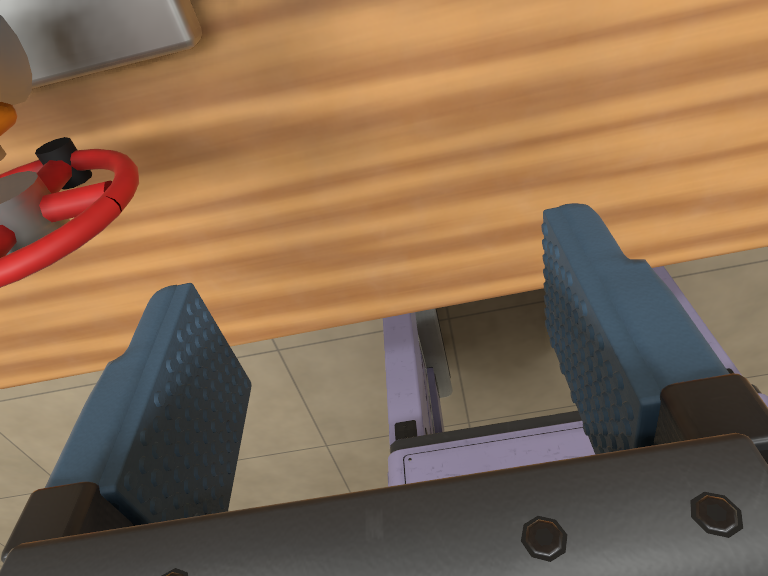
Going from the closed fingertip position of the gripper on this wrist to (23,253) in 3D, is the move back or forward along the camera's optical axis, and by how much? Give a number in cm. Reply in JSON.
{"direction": "forward", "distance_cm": 18.2}

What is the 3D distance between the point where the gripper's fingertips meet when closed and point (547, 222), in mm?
44

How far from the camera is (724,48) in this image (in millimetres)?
480

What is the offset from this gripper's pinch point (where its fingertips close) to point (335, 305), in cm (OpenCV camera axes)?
(-5.9, 1.7, 53.0)

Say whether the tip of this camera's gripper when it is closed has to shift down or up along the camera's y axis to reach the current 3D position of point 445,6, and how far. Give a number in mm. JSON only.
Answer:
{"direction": "up", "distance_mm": 241}

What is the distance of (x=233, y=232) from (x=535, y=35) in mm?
358

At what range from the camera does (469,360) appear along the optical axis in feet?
6.34

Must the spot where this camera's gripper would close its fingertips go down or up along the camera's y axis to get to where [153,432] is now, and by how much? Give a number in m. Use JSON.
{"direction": "down", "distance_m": 0.022}

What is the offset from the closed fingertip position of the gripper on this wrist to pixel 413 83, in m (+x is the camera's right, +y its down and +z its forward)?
(0.028, -0.192, 0.358)

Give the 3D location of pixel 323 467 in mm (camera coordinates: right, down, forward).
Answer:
(-265, 787, 2345)

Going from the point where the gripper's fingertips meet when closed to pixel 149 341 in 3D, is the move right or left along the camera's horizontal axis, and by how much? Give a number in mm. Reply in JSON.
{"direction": "left", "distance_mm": 47}

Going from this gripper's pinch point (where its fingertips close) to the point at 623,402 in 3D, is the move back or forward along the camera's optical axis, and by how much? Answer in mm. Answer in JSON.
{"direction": "back", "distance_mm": 49}

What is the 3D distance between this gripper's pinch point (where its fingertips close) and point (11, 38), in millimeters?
332

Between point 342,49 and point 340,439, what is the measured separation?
1.94 m

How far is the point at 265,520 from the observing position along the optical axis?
66mm

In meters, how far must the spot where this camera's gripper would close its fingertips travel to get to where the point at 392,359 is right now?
0.90

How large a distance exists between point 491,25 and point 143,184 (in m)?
0.37

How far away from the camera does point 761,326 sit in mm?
1878

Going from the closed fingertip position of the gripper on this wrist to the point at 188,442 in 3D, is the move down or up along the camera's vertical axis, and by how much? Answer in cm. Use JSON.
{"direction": "down", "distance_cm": 2.7}

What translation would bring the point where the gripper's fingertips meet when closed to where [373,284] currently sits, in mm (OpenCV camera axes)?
(-11, -9, 511)
